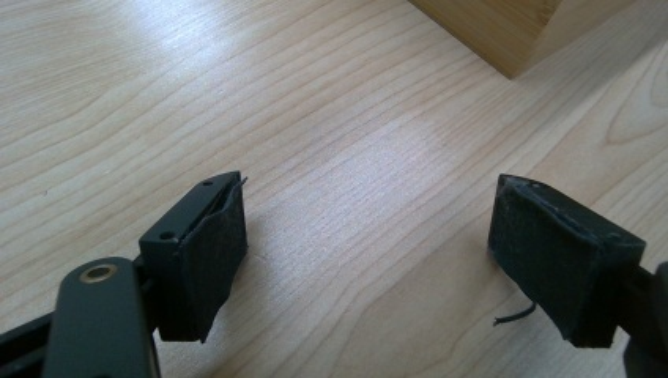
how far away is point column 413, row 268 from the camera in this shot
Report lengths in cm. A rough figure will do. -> About 10 centimetres from the camera.
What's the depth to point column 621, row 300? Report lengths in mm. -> 61 millimetres.
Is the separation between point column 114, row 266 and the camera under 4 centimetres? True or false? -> False.
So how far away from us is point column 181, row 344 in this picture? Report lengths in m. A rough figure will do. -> It's about 0.09 metres away.
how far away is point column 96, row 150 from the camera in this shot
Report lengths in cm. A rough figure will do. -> That's 12 centimetres.
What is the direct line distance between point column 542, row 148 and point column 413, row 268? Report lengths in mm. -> 67 millimetres
